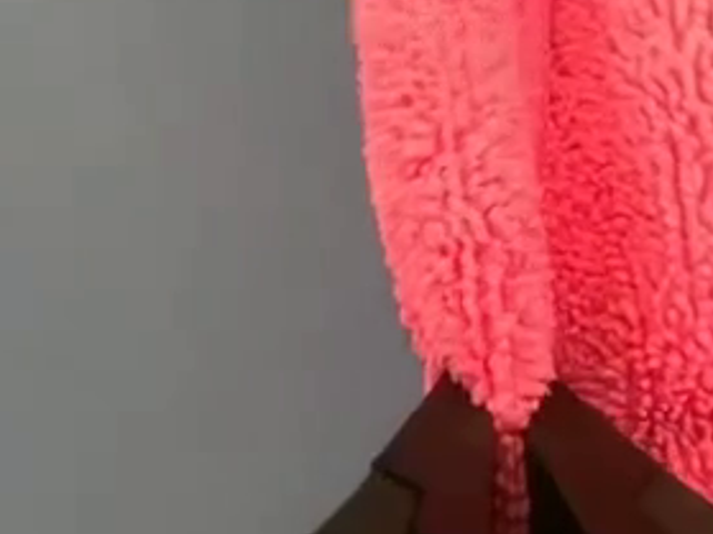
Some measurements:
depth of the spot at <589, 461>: 7 cm.
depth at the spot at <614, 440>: 8 cm.
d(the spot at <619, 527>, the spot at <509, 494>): 2 cm.
